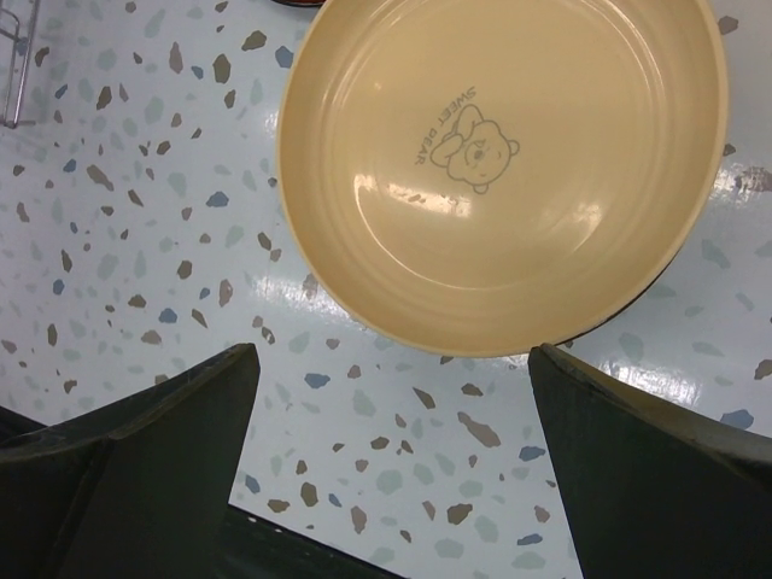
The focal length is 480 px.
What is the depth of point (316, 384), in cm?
33.1
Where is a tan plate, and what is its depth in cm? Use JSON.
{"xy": [499, 163], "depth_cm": 22.7}
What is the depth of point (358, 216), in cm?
25.5
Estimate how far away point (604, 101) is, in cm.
20.7
